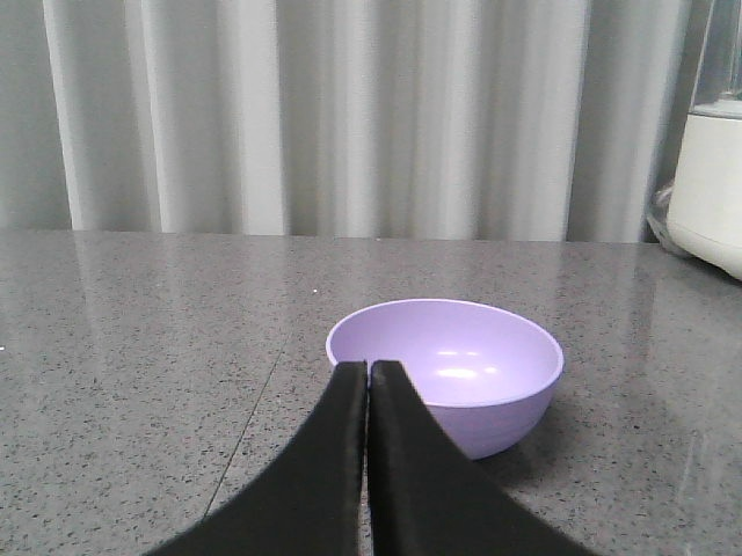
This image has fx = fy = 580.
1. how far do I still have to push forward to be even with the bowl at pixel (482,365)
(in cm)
approx. 22.1 cm
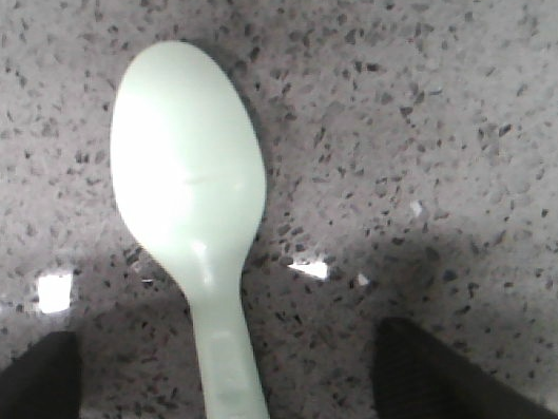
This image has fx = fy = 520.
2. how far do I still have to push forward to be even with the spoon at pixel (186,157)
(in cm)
approx. 1.0 cm
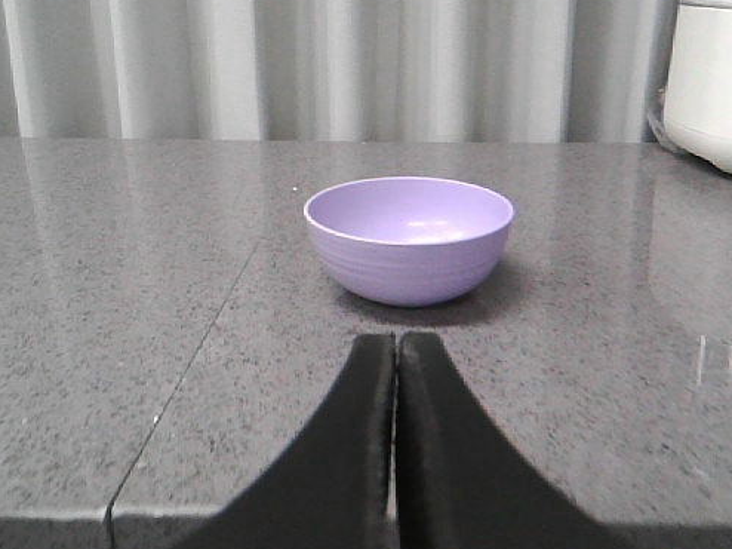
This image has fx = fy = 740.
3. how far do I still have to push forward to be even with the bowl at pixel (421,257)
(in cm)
approx. 26.6 cm
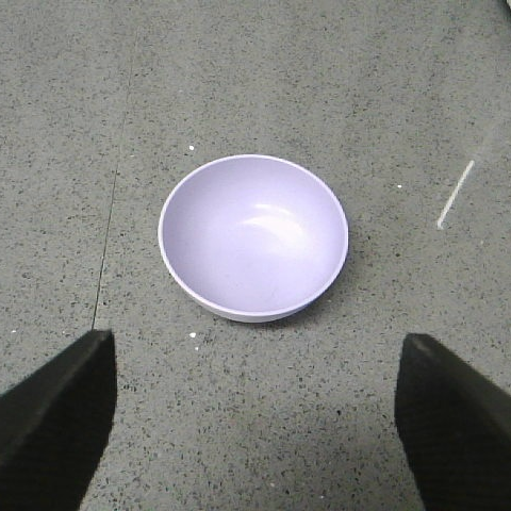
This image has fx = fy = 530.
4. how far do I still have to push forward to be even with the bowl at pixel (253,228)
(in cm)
approx. 29.2 cm
